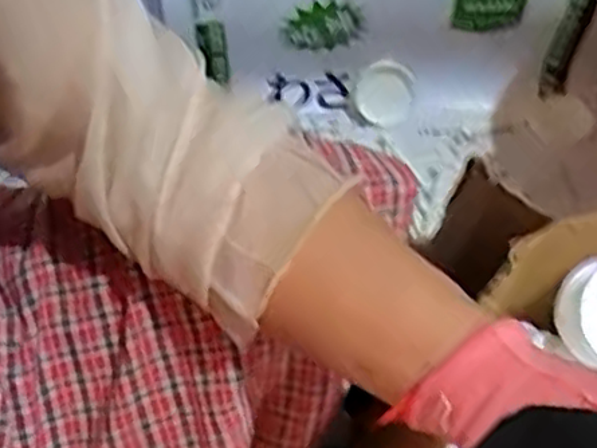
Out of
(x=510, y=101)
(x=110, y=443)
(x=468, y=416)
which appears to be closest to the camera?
(x=468, y=416)

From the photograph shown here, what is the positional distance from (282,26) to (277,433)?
1.982 ft

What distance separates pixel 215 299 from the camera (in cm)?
40.0

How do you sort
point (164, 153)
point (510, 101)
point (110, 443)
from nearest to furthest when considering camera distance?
point (164, 153), point (110, 443), point (510, 101)

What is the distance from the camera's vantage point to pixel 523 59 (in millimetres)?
999

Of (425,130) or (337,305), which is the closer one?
(337,305)

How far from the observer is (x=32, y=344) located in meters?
0.454

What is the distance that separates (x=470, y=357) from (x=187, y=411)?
18.3 cm

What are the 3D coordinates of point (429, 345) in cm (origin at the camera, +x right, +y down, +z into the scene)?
(5.5, 5.1, 35.1)

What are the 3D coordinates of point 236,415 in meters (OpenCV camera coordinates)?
(-0.033, 0.103, 0.451)

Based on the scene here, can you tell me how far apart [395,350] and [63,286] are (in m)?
0.200

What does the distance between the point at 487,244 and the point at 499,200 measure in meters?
0.032

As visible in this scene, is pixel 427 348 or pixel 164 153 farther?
pixel 164 153

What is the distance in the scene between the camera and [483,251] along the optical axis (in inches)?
21.60

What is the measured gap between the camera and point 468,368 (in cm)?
34.5

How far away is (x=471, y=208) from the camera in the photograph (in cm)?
54.9

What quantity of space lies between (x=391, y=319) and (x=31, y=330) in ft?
0.688

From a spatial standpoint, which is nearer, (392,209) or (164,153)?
(164,153)

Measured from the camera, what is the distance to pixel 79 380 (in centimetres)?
46.8

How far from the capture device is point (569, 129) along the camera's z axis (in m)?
1.094

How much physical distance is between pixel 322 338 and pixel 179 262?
0.256ft

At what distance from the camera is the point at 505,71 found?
1.009 metres

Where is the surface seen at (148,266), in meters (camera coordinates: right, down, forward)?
(-0.074, 0.021, 0.412)
